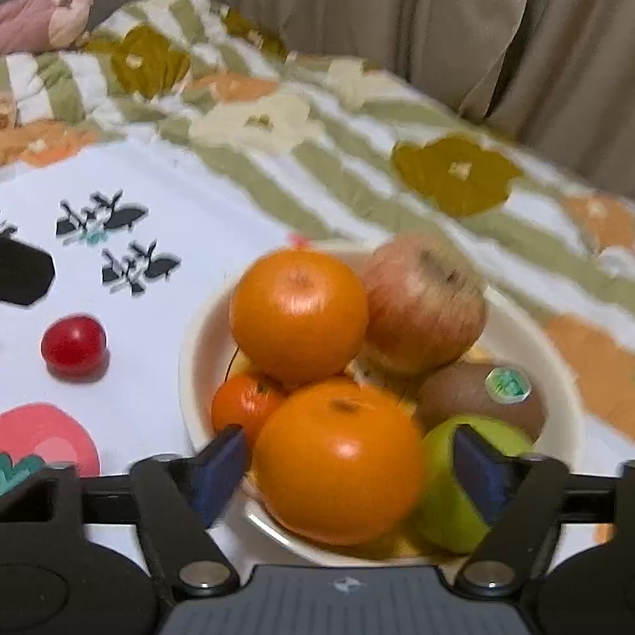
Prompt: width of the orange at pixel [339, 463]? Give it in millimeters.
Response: 59

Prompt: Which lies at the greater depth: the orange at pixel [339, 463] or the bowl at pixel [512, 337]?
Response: bowl

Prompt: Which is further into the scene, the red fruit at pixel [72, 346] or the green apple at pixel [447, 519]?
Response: red fruit

